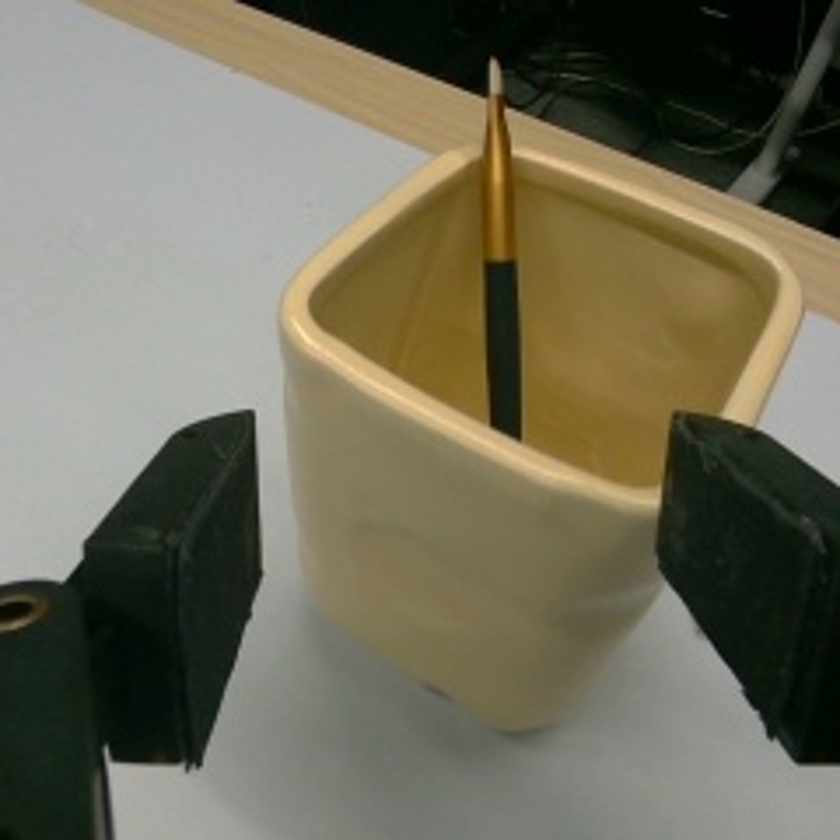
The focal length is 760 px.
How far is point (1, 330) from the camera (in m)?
0.280
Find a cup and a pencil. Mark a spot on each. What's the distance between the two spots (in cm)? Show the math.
Cup: at (477, 533), depth ≈ 13.1 cm
Pencil: at (498, 246), depth ≈ 16.8 cm
Offset across the image ≈ 5.8 cm
Depth offset = 16.8 - 13.1 = 3.7 cm
Total distance = sqrt(offset across the image^2 + depth offset^2) = sqrt(5.8^2 + 3.7^2) = 6.9 cm
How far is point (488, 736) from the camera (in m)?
0.197
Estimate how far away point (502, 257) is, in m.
0.168
